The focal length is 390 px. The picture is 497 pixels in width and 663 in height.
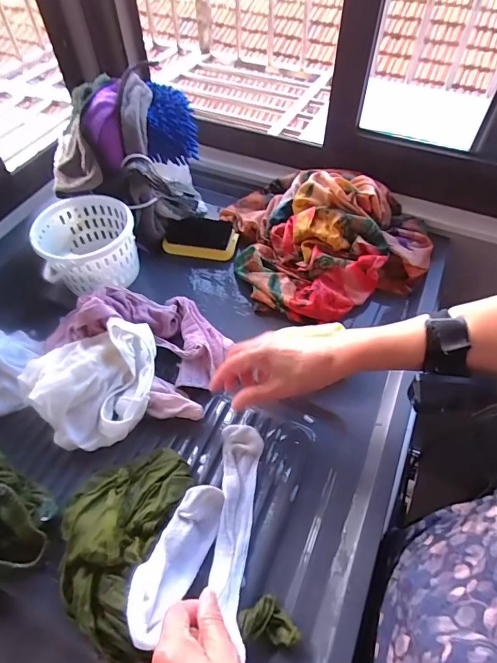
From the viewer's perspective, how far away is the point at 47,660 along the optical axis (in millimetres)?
490

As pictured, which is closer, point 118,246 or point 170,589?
point 170,589

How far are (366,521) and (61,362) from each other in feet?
1.287

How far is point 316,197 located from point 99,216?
337 mm

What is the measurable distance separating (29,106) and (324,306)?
3.881 ft

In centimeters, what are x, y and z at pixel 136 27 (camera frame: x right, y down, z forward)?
(-21.1, -57.2, 74.4)

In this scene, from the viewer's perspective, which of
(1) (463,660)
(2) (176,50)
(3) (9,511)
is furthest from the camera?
(2) (176,50)

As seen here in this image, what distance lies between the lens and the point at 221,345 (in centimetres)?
52.5

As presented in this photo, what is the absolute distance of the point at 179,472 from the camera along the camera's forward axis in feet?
1.422

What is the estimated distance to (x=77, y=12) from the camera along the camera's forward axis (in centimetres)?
67.8

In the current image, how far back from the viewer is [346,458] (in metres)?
0.462

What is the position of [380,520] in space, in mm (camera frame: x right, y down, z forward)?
(147, 210, 439)

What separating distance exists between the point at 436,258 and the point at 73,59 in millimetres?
762

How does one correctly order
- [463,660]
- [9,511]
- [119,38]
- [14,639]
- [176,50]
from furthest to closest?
[176,50] → [119,38] → [14,639] → [9,511] → [463,660]

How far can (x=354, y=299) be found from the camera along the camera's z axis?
567 mm

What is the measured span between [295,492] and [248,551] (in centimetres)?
7.7

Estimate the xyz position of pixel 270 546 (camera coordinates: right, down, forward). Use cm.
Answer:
(2.3, 22.4, 41.0)

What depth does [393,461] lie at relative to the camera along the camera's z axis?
460 mm

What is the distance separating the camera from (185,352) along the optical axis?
0.506 m

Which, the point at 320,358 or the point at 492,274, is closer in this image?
the point at 320,358

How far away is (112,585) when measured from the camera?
35.3 cm

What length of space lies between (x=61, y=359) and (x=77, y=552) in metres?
0.211

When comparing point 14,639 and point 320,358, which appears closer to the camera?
point 320,358
